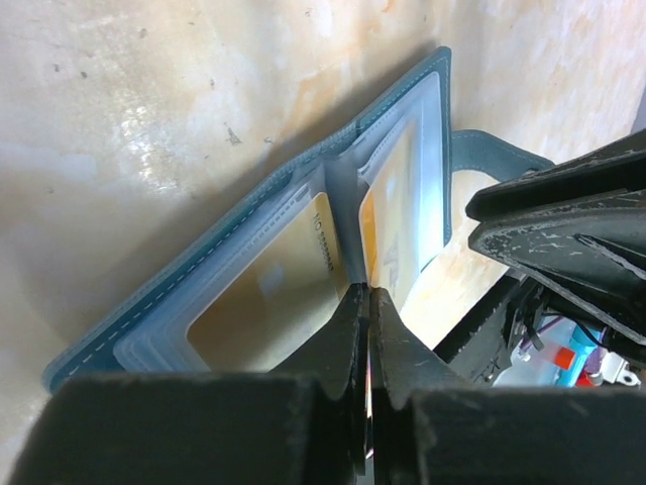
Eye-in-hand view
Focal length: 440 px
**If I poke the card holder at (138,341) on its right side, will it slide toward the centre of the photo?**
No

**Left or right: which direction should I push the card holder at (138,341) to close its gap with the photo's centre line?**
Right

